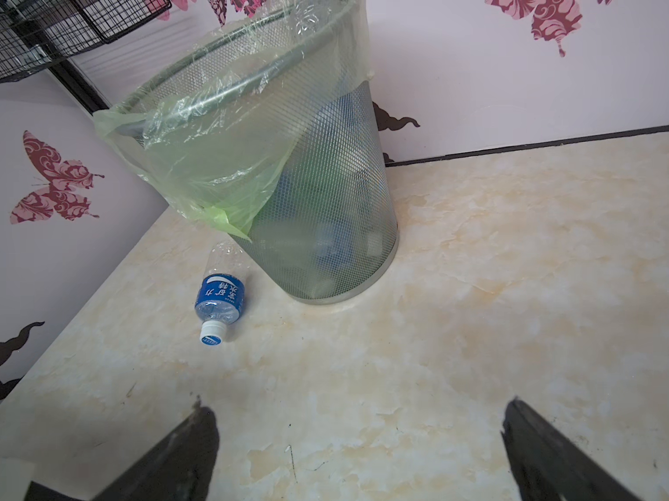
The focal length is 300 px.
left or right of the jaws: the white cap located at [215, 328]
left

How much more must the gripper move forward for its fingers to be level with the white cap located at [215, 328]?
about 257 mm

